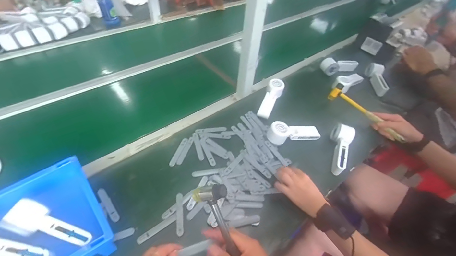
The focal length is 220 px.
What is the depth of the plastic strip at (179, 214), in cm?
49.9
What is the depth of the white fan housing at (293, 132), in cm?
65.3
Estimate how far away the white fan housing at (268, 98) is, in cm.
75.1
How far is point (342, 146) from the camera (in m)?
0.602
